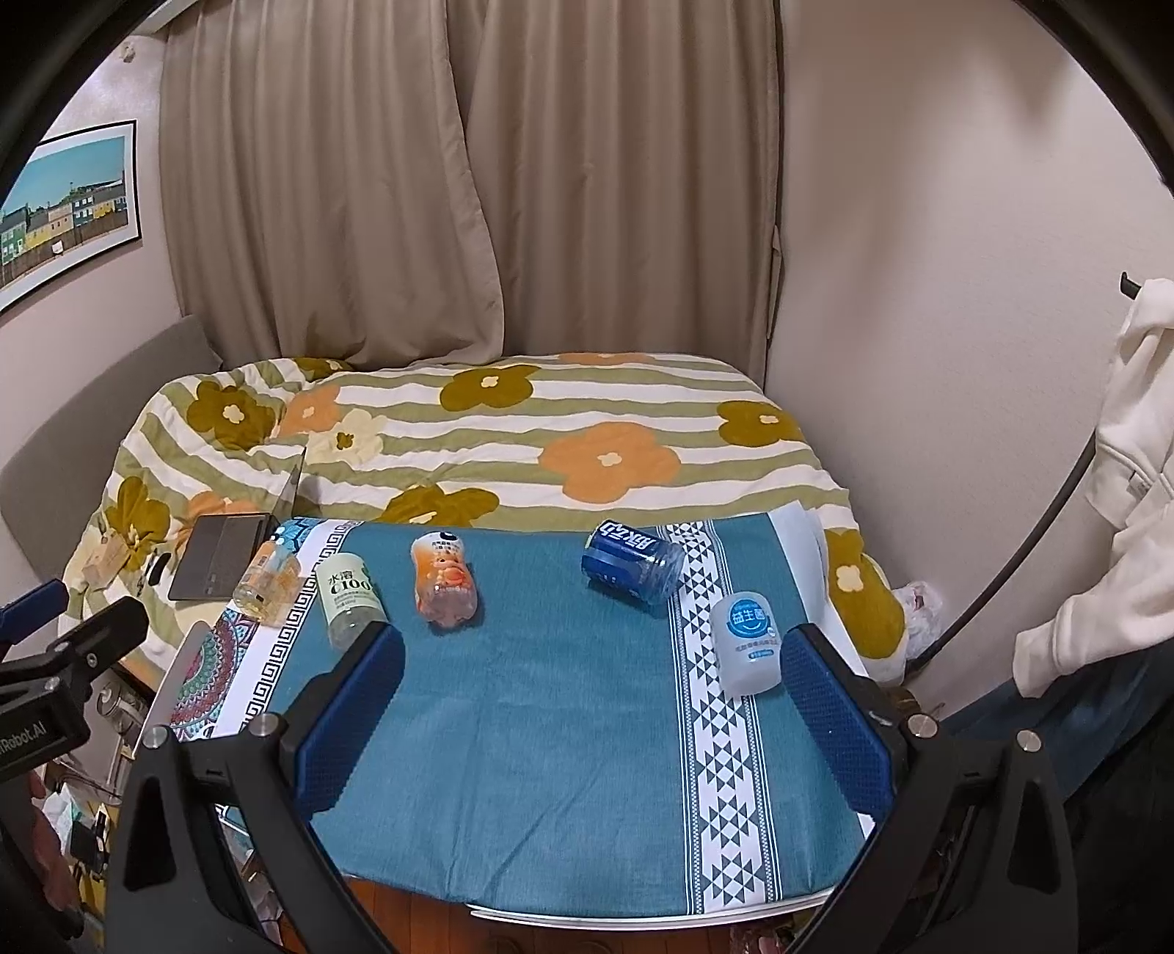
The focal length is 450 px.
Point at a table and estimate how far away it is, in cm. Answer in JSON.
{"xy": [588, 771], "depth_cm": 31.0}
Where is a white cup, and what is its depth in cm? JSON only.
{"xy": [748, 643], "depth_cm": 33.6}
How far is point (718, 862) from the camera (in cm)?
24.2
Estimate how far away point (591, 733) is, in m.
0.337
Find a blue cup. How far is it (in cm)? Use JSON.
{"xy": [632, 562], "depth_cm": 41.5}
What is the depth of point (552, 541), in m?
0.515
